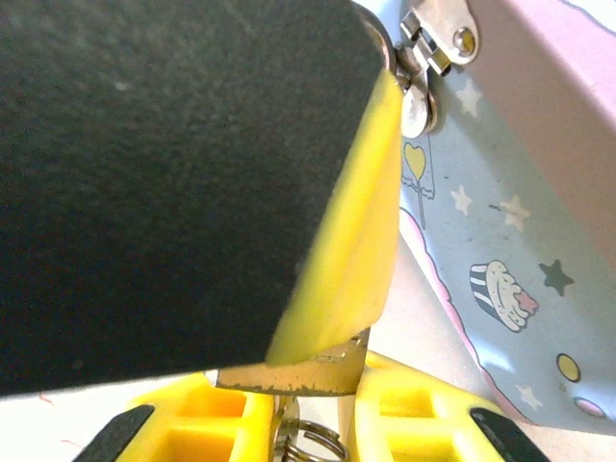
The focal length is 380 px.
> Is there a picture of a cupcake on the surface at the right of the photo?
Yes, a cupcake is printed on that surface.
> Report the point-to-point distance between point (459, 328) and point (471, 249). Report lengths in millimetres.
about 41 millimeters
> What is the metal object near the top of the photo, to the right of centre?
It is a silver-coloured metal latch.
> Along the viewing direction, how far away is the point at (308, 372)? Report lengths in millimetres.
about 65 millimeters
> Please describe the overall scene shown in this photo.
A large black surface with a yellow edge fills the upper left, while yellow parts and a coiled metal spring are visible along the bottom. On the right is a pastel blue and pink case decorated with stars and sweets, with a metal fastening near its upper edge. A pale surface is visible beneath these items.
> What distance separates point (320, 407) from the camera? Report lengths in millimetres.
about 110 millimeters
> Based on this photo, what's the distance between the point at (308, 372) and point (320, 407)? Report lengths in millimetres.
about 52 millimeters
